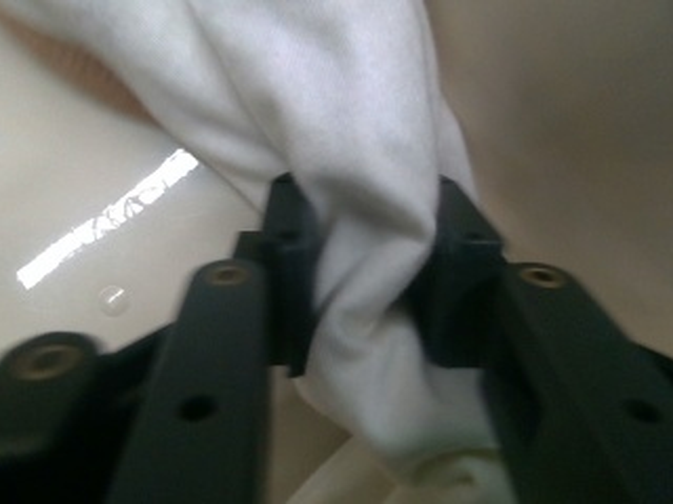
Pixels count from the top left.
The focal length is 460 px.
Operator: What's the camera depth reading for pixel (602, 364)? No need to be exact. Spell it out.
Robot: Six centimetres.
Operator: Compute the depth of pixel (459, 295) in camera coordinates. No need to be exact. Spell it out.
Robot: Nine centimetres.
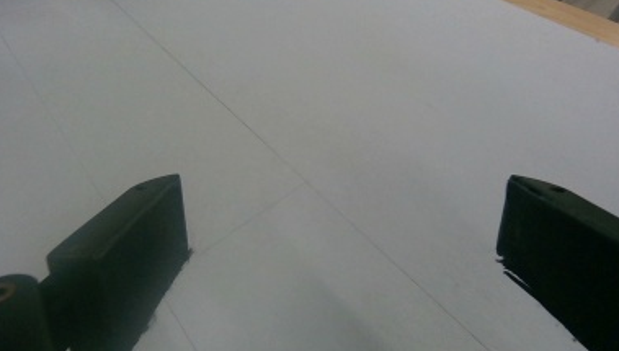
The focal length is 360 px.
Operator: What's the camera depth reading for pixel (185, 343)? No need to be exact. Spell it out.
Robot: Fifteen centimetres.
Operator: Compute the depth of pixel (351, 118) in camera coordinates. No need to be exact. Spell it out.
Robot: Twenty-four centimetres.
